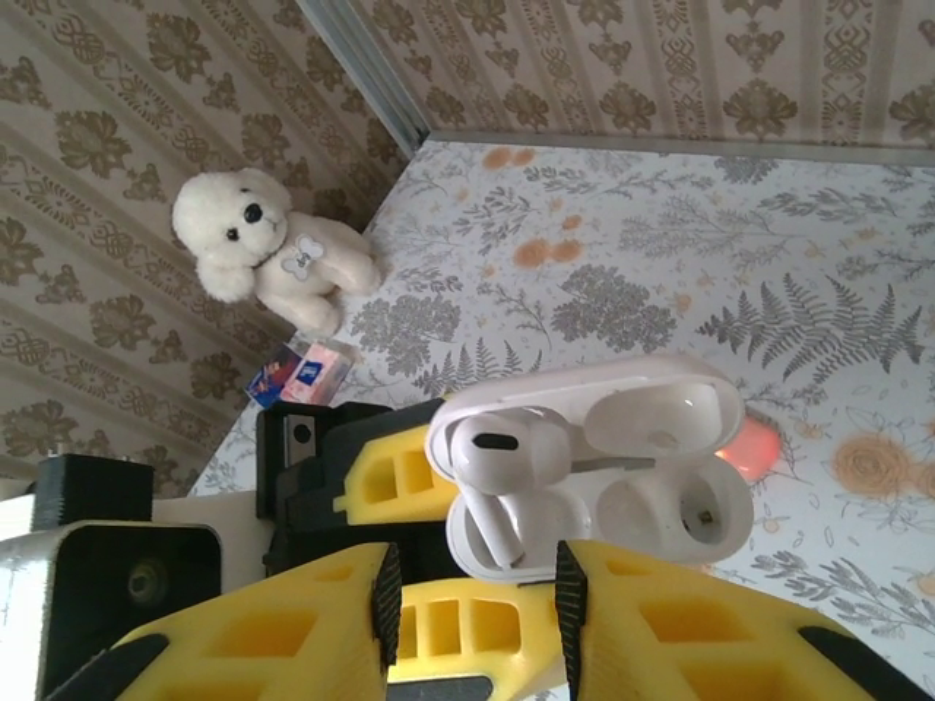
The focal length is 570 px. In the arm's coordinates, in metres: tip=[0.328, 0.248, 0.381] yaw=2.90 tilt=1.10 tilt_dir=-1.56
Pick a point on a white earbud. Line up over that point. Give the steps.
White earbud: pixel (507, 451)
Where the gripper would land: (527, 592)
Gap right in the picture ≈ 0.005 m, ignoring height (the point only appears left of the landing spot because of the viewpoint)
Gap up in the picture ≈ 0.022 m
Picture right, in the arm's axes = (cos(yaw), sin(yaw)) = (cos(2.90), sin(2.90)) = (-0.971, 0.239)
Picture up, in the arm's axes = (-sin(yaw), cos(yaw)) = (-0.239, -0.971)
Move = gap right × picture right + gap up × picture up = 0.005 × (-0.971, 0.239) + 0.022 × (-0.239, -0.971) = (-0.010, -0.020) m
Goal = tip + move = (0.328, 0.248) + (-0.010, -0.020) = (0.318, 0.228) m
Distance to move = √((-0.010)² + (-0.020)²) = 0.022 m
Already lined up (within 0.02 m)? 0.022 ≥ 0.02, so no
